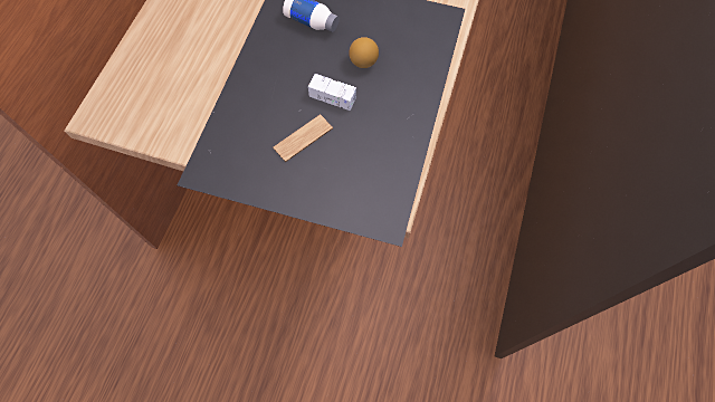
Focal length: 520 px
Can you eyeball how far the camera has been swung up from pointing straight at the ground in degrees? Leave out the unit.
24

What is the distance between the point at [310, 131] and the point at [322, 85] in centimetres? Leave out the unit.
8

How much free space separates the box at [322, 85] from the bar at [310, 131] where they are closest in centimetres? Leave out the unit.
3

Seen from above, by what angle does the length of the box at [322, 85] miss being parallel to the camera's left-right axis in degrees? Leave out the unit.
22

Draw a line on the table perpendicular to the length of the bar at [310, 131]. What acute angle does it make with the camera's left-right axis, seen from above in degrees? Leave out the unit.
50

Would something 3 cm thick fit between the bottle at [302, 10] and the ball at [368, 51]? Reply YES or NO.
YES.

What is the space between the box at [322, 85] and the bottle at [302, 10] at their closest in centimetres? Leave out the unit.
11

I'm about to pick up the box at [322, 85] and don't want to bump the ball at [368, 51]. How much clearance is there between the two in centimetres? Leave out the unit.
5

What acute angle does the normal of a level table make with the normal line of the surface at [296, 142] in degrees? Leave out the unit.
0

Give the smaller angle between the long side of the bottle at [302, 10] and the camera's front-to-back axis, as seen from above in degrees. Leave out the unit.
61

